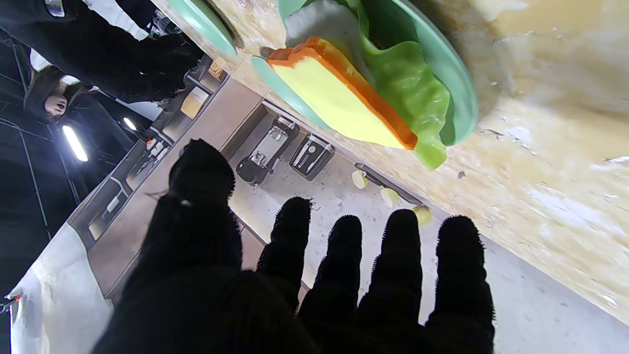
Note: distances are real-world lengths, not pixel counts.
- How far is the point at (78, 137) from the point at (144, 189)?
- Close to 3561 mm.
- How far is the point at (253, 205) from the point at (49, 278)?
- Close to 758 mm.
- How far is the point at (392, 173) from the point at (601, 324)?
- Close to 394 mm.
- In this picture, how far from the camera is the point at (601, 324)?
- Its depth is about 403 mm.
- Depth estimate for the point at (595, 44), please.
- Estimated at 106 mm.
